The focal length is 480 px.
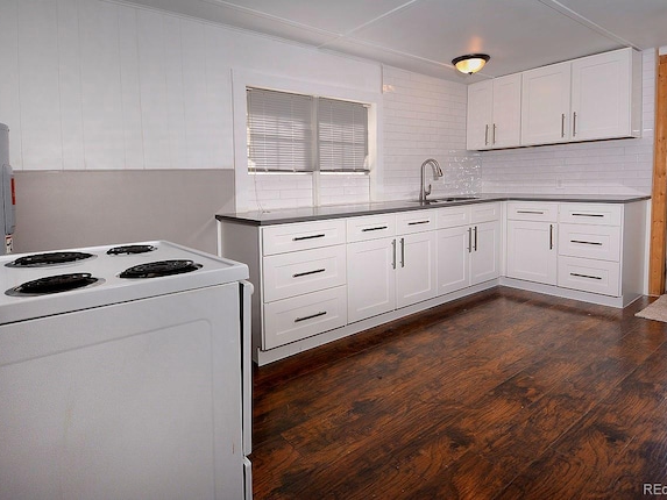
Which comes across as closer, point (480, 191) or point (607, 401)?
point (607, 401)

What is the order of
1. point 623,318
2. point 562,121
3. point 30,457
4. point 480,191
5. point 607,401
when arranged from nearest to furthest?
point 30,457 < point 607,401 < point 623,318 < point 562,121 < point 480,191

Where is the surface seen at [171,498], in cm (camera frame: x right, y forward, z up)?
(-41, 123, -63)

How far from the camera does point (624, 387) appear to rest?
8.54ft

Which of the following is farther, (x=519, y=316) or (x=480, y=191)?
(x=480, y=191)

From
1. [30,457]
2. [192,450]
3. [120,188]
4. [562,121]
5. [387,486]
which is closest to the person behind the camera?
[30,457]

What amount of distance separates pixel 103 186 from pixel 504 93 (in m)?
4.20

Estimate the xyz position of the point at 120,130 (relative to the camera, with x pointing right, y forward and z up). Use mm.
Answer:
(-1376, 3123, 772)

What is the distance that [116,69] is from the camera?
3.08m

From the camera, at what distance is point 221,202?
3.60 m

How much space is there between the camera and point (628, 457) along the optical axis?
1.96 m

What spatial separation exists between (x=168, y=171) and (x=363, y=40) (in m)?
1.92

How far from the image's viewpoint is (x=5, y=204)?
231 centimetres

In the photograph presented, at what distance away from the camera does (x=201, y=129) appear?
11.4 ft

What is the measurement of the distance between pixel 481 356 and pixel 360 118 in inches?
99.3

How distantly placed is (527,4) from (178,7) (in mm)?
2342

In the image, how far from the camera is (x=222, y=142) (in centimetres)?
359

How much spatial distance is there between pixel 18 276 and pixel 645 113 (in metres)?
5.13

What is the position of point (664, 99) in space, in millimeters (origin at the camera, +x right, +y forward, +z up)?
(3070, 4351, 1400)

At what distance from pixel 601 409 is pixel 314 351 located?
1.76 meters

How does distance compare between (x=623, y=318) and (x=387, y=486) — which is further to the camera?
(x=623, y=318)

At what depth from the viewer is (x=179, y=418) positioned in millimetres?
1222

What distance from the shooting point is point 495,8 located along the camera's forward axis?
3.27m
